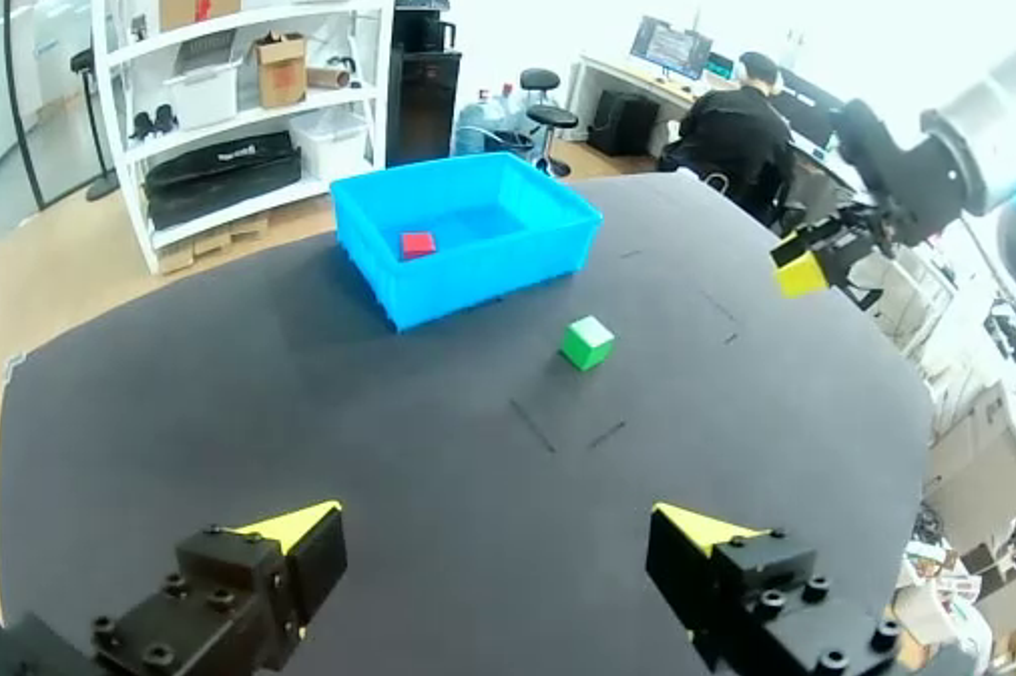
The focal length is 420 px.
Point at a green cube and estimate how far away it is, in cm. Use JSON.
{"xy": [587, 342], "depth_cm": 33.7}
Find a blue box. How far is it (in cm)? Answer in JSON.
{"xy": [438, 275], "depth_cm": 33.0}
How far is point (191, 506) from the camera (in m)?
0.220
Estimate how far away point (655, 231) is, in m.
0.550
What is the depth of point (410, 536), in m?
0.241
